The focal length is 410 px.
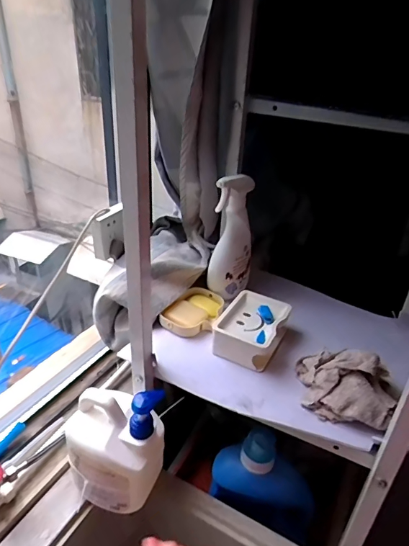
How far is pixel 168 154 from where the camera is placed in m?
0.843

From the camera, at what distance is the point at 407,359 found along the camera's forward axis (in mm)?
797

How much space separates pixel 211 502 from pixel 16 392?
0.496 meters

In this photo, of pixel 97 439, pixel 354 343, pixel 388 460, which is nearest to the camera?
pixel 388 460

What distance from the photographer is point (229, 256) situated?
2.577 feet

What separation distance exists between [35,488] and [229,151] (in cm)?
68.1

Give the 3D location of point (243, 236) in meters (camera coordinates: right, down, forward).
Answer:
(0.075, -0.070, 0.782)

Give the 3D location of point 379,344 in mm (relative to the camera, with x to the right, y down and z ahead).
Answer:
(353, 144, 823)

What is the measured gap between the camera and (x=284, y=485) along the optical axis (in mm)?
730

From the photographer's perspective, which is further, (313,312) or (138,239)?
(313,312)

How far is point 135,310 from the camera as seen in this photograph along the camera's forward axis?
0.598 metres

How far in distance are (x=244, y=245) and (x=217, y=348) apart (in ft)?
0.706

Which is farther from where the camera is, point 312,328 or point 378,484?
point 312,328

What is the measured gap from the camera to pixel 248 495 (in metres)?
0.723

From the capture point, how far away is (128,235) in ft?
1.751

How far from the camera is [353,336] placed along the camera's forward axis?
853 millimetres

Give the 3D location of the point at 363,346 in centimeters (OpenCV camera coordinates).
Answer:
(33.0, 15.3, 84.8)

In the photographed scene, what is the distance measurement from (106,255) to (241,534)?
539 millimetres

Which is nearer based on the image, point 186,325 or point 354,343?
point 186,325

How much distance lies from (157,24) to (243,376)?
1.937 feet

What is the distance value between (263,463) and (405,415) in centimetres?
30.6

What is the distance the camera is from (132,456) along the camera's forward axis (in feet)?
2.000

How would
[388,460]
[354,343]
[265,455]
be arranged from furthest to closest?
[354,343]
[265,455]
[388,460]
